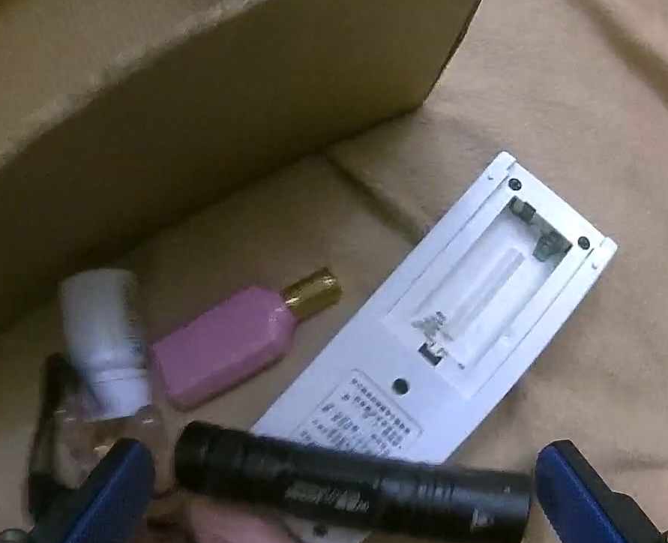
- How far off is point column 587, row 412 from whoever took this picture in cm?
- 11.8 cm
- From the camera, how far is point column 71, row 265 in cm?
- 12.7 cm
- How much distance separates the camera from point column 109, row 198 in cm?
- 9.7 cm
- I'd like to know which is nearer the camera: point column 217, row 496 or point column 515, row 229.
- point column 217, row 496
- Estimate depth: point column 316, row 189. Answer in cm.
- 14.7 cm
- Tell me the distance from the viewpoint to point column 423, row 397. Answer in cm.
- 11.5 cm
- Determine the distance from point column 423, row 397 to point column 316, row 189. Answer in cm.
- 7.3 cm
